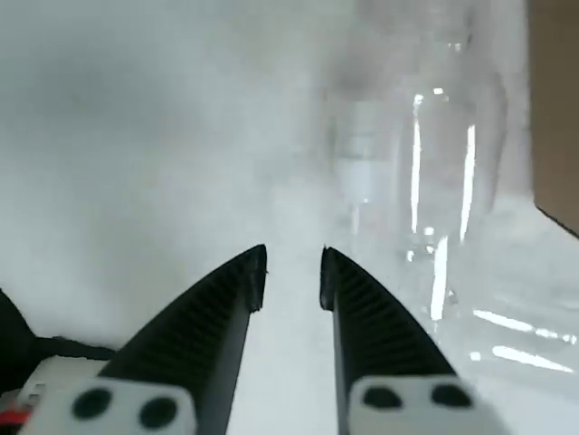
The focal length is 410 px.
The cardboard box at (556, 109) appears at a camera distance of one hundred fifty-six millimetres.
From the viewpoint of this photo, point (439, 56) is one hundred sixty-three millimetres away.
Point (222, 180) is farther from the camera than point (76, 420) by one hundred twelve millimetres.
Seen from the camera, point (354, 336) lies at a depth of ninety-four millimetres.
In camera coordinates, point (407, 214) has a depth of one hundred eighty-seven millimetres.
A string stretched from the cardboard box at (556, 109) to point (76, 420) would measure one hundred seventy-nine millimetres.
In camera coordinates, point (503, 377) has a depth of two hundred twenty-four millimetres.
